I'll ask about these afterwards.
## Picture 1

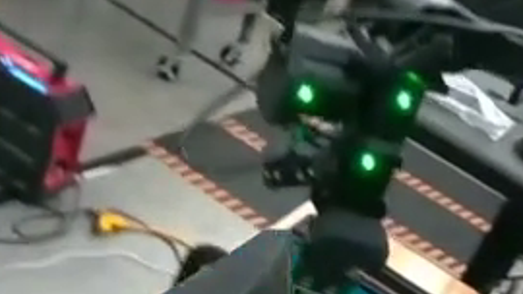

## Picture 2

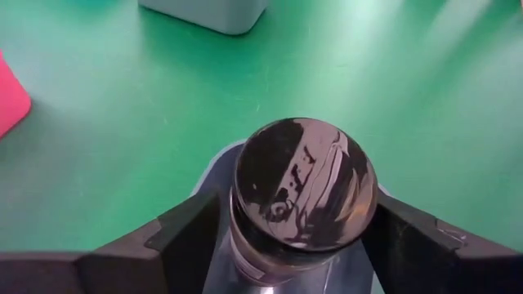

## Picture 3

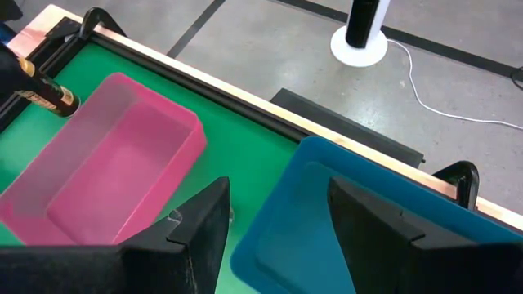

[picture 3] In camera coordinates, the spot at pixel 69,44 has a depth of 54 cm.
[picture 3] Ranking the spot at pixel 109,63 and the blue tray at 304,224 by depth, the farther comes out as the spot at pixel 109,63.
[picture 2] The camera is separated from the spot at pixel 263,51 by 27 cm.
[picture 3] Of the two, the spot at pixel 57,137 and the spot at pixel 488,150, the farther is the spot at pixel 488,150.
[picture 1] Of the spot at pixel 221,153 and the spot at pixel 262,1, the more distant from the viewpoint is the spot at pixel 262,1.
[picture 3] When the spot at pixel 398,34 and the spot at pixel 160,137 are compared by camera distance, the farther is the spot at pixel 398,34.
